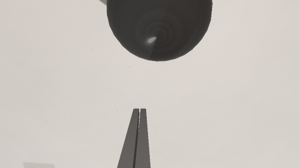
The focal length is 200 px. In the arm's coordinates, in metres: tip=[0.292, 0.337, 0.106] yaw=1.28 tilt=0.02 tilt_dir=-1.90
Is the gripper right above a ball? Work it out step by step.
Ball: at (159, 6)
Where the gripper would land: (146, 45)
Offset right in the picture ≈ 0.011 m
Offset up in the picture ≈ 0.062 m
Picture right, in the arm's axes = (cos(yaw), sin(yaw)) = (cos(1.28), sin(1.28)) = (0.287, 0.958)
Picture up, in the arm's axes = (-sin(yaw), cos(yaw)) = (-0.958, 0.287)
Move = offset right × picture right + offset up × picture up = 0.011 × (0.287, 0.958) + 0.062 × (-0.958, 0.287) = (-0.056, 0.028) m
New position = tip + move = (0.292, 0.337) + (-0.056, 0.028) = (0.236, 0.365) m
Length of the move = √((-0.056)² + 0.028²) = 0.063 m
Lined up (within 0.02 m)? 0.063 ≥ 0.02, so no
